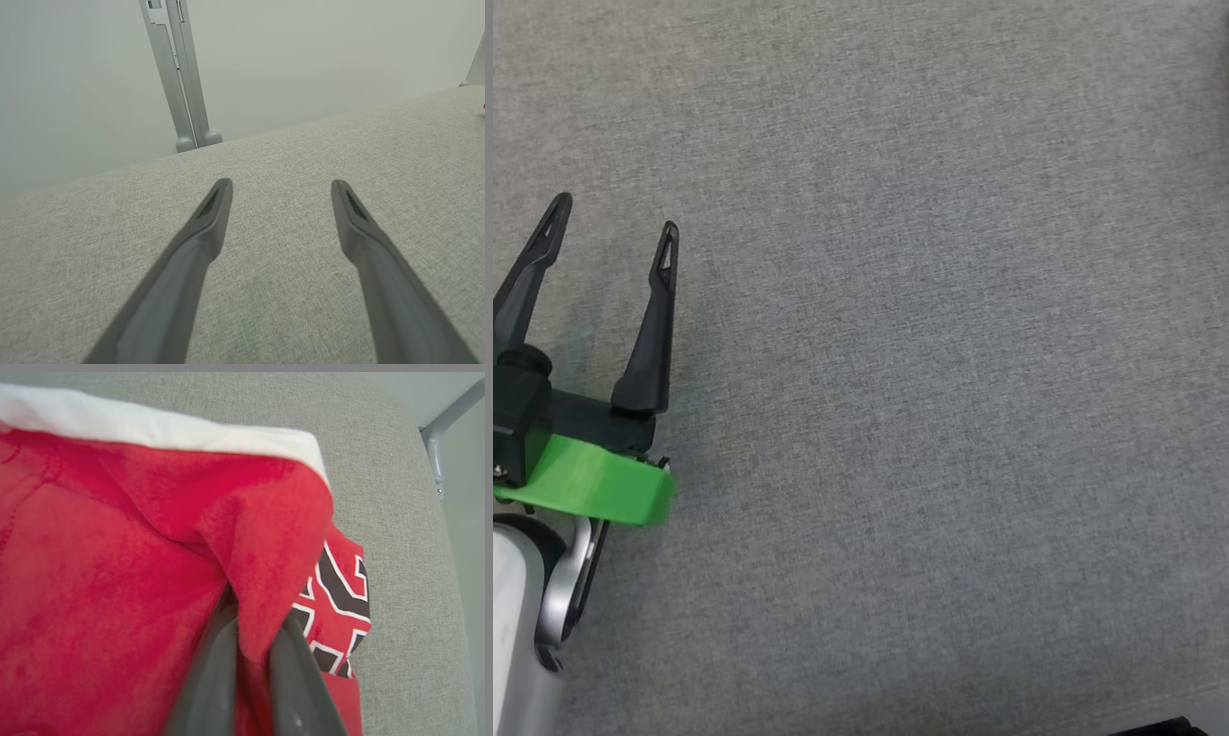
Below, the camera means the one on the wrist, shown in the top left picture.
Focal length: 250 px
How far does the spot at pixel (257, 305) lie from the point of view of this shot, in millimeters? 136
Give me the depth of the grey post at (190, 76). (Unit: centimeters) 51.4
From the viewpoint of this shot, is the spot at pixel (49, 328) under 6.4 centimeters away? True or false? false
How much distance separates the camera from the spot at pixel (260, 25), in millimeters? 494
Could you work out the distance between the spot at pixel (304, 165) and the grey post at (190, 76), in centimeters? 38.2
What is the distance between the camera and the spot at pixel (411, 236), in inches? 6.1
